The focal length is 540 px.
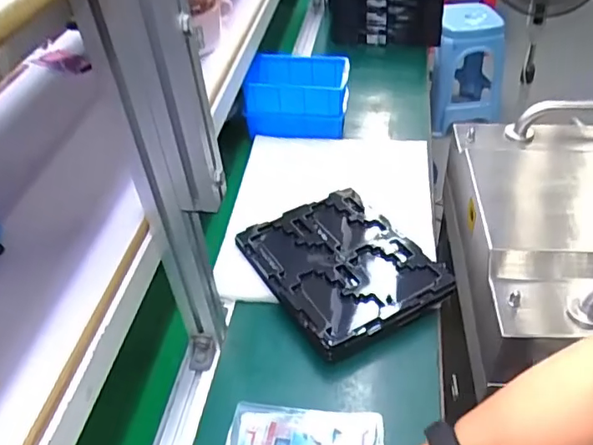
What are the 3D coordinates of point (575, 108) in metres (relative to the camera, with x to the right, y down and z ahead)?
(0.487, -0.198, 0.930)

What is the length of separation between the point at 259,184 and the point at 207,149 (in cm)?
64.2

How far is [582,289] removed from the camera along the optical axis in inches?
27.13

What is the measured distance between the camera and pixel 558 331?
0.640 metres

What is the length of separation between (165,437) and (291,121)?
0.632m

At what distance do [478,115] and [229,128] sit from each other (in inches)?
68.62

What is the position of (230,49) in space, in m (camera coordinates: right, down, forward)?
(-0.114, -0.302, 1.000)

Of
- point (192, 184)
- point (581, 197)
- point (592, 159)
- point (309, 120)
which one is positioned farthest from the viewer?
point (309, 120)

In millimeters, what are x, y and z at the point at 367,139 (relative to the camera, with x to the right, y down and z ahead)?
(144, -167, 1106)

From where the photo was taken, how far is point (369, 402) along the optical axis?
2.197 ft

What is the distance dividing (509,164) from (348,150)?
1.120 ft

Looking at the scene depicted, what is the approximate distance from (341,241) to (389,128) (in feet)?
1.248

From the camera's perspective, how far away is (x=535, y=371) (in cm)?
42.8

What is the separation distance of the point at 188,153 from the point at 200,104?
0.157 feet

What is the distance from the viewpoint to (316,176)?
116.0cm

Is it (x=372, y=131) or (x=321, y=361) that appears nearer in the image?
(x=321, y=361)

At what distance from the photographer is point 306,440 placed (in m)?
0.623

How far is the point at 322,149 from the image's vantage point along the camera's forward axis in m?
1.114

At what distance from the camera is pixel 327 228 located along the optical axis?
2.833 feet

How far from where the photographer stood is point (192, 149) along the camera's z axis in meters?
0.527

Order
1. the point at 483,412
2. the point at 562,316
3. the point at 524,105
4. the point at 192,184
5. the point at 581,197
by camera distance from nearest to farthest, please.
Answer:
the point at 483,412
the point at 192,184
the point at 562,316
the point at 581,197
the point at 524,105

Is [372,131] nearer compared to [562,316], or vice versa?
[562,316]

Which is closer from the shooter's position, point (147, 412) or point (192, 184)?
point (192, 184)
